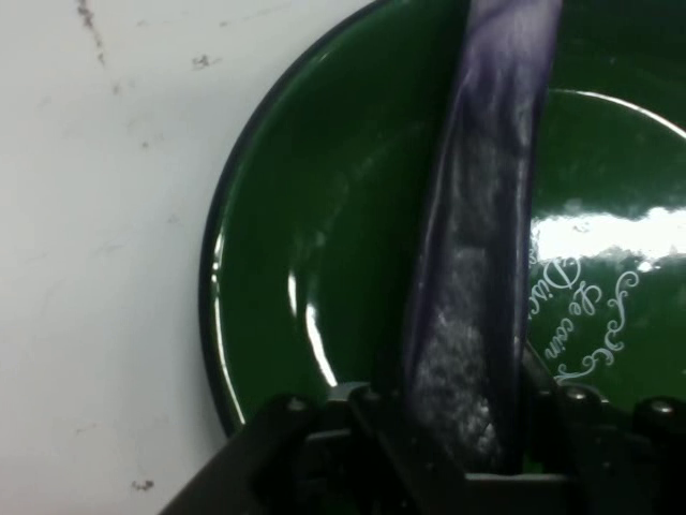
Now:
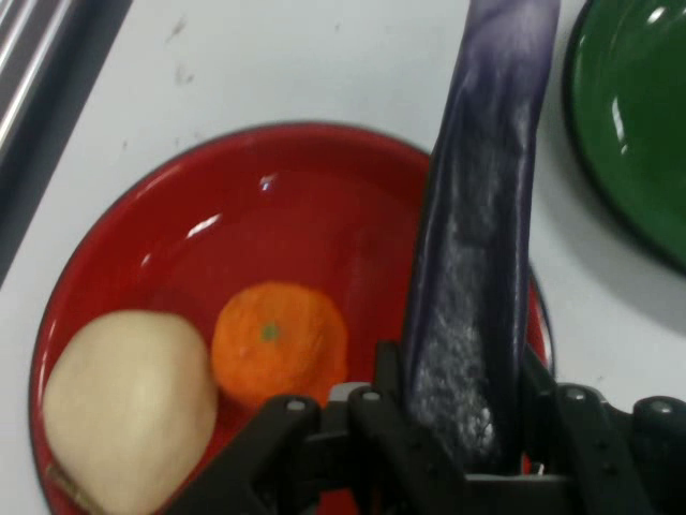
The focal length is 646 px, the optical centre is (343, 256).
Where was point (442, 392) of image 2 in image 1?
moved
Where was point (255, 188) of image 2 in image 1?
out of view
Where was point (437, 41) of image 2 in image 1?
[53, 310]
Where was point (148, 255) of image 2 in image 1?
out of view
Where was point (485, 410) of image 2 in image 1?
moved
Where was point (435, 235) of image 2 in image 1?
moved
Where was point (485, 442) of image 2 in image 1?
moved
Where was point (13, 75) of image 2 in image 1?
out of view
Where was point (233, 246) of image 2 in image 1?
out of view
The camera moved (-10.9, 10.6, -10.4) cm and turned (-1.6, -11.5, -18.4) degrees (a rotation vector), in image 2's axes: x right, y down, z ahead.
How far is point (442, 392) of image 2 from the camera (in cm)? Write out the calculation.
Match in image 1: it moved, so can't triangulate
Depth by eye ≈ 15.7 cm
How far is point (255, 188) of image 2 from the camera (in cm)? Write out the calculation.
Match in image 1: out of view, so can't triangulate
Depth by eye ≈ 34.7 cm
